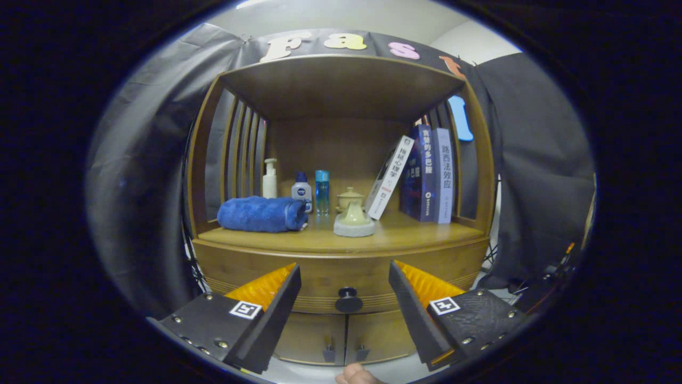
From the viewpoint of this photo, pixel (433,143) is 36.1 cm away.
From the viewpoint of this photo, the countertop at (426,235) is 28.2 cm away.
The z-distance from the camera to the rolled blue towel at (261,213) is 28.7 cm.
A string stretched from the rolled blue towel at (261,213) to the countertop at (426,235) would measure 29.9 cm.
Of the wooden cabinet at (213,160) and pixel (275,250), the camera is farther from the wooden cabinet at (213,160).
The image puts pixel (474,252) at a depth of 23.6 cm.
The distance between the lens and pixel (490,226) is 24.1 cm.
